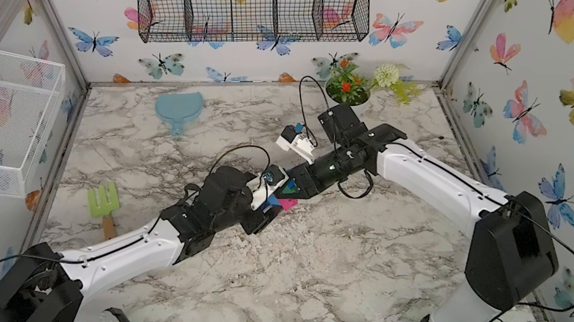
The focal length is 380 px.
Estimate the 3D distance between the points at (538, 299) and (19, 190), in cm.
112.1
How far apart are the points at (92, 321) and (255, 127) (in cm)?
67.8
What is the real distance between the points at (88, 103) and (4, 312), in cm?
83.6
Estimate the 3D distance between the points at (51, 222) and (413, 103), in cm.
108.1
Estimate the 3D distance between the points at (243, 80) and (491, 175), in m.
0.779
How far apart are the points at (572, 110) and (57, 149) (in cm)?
128.5
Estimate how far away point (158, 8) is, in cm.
100.8
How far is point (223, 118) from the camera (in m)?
1.149
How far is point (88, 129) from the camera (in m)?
1.127
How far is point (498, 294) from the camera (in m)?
0.467
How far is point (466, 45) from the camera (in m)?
1.125
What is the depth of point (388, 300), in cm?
82.6
